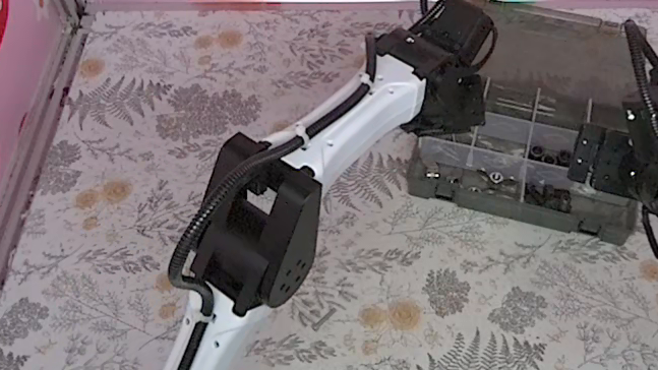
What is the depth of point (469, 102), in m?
0.91
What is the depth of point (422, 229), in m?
0.98
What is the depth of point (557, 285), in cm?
92.8
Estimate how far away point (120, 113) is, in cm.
109.9
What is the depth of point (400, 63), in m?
0.73
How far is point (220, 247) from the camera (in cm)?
61.8
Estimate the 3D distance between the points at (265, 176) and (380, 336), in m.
0.36
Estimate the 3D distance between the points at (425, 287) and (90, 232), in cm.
44.6
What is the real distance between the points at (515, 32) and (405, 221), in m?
0.39
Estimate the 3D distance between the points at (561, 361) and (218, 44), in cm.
69.0
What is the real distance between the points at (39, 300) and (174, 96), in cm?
33.7
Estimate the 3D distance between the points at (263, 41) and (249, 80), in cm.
8.1
